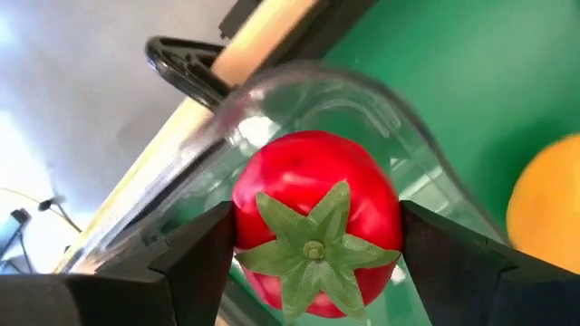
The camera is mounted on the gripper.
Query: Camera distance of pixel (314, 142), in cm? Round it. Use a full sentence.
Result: Measured from the camera, pixel (314, 142) is 10 cm away.
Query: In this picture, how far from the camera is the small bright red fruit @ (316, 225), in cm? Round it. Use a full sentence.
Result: The picture puts the small bright red fruit @ (316, 225) at a depth of 9 cm.
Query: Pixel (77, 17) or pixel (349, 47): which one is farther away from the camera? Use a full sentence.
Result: Between pixel (77, 17) and pixel (349, 47), the object deeper in the scene is pixel (77, 17).
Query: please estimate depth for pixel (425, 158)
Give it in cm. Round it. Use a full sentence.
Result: The range from the camera to pixel (425, 158) is 16 cm.
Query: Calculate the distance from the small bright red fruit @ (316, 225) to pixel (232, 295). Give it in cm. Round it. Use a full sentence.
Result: Measured in 3D, the distance from the small bright red fruit @ (316, 225) to pixel (232, 295) is 16 cm.
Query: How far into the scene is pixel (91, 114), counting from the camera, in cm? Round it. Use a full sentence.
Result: Looking through the camera, pixel (91, 114) is about 114 cm away.
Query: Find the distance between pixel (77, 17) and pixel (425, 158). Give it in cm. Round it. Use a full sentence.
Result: Taking depth into account, pixel (77, 17) and pixel (425, 158) are 131 cm apart.
